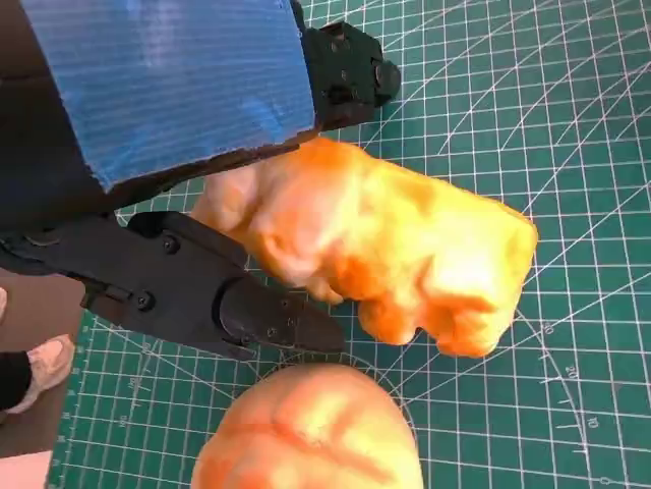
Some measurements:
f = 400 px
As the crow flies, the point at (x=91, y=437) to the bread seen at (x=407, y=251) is 165 mm.
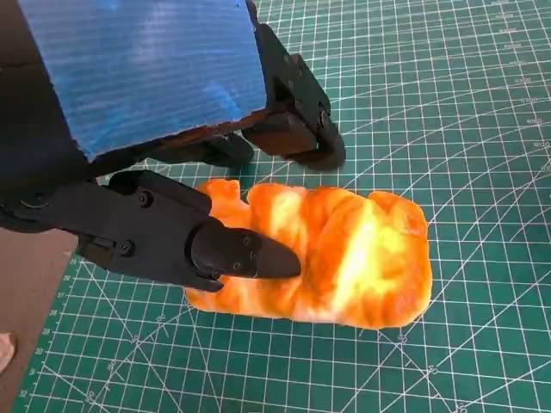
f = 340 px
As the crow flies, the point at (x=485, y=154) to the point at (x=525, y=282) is 64 mm.
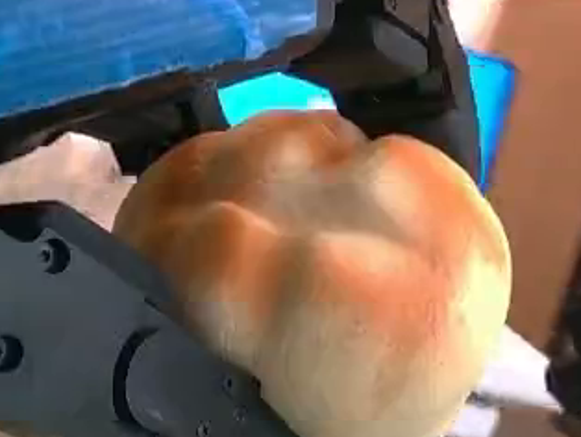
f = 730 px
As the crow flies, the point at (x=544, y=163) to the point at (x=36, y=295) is 3744 mm.
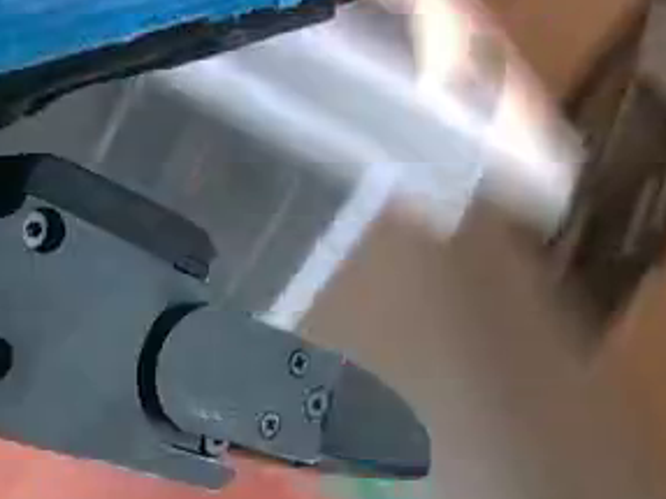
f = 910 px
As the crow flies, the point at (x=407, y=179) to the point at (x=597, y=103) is 2472 mm.
